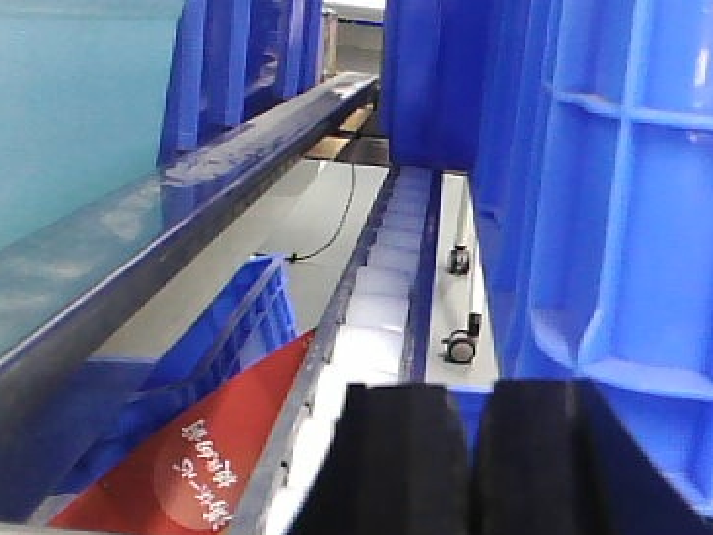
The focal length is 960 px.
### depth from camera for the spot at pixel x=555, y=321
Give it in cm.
23.6 cm.

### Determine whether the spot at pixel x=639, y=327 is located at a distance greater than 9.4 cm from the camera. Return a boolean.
True

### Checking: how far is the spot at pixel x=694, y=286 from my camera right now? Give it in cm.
21.0 cm.

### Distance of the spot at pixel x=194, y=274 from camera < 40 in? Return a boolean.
True

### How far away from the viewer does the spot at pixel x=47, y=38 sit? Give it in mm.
344 mm.

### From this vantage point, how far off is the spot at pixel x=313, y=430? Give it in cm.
32.4 cm.

